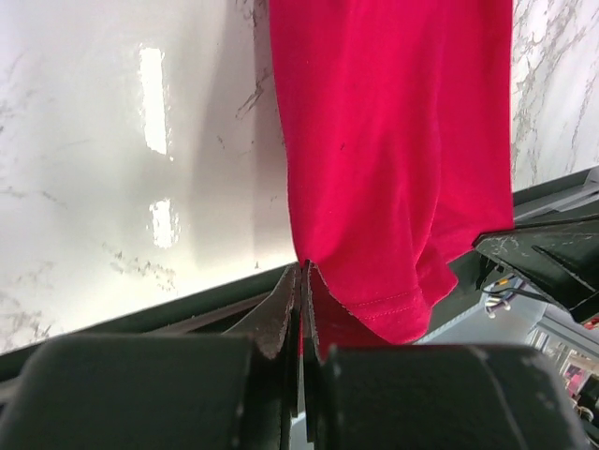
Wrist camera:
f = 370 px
Can you tell how far point (475, 279) is from the camera? Round it.
43 centimeters.
At what distance from the camera does point (242, 40) appear? Round it.
16 centimeters.
Say the depth of point (23, 228). Round it.
13 centimeters.
Depth of point (573, 339) from the viewer? Round it.
70 centimeters.
Of the two, point (347, 335) and point (557, 200), which one is farther back?
Point (557, 200).
distance camera point (51, 18)
Round it.
12 centimeters.
